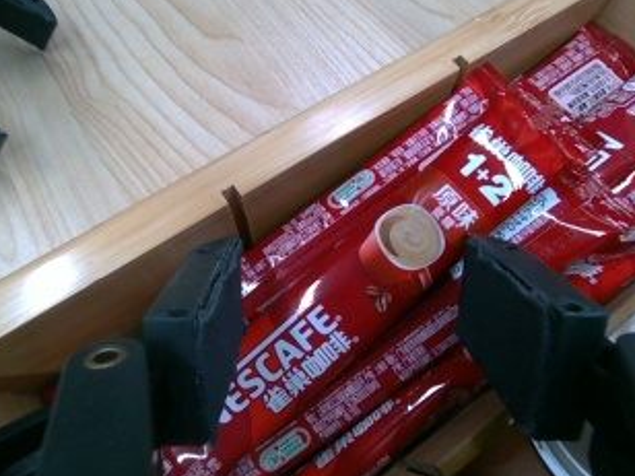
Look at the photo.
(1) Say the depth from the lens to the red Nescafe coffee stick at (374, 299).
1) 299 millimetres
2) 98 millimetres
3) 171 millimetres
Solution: 2
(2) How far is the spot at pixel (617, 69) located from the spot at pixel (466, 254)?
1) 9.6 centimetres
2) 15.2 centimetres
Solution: 1
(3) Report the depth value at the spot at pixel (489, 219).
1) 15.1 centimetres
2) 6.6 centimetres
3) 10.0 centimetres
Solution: 3
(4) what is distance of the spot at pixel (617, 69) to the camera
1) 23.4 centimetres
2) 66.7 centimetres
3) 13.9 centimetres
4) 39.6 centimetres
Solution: 3
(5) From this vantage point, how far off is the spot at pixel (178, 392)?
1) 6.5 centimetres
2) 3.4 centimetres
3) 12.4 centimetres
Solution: 1
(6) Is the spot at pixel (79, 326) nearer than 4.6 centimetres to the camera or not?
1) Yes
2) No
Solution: 2
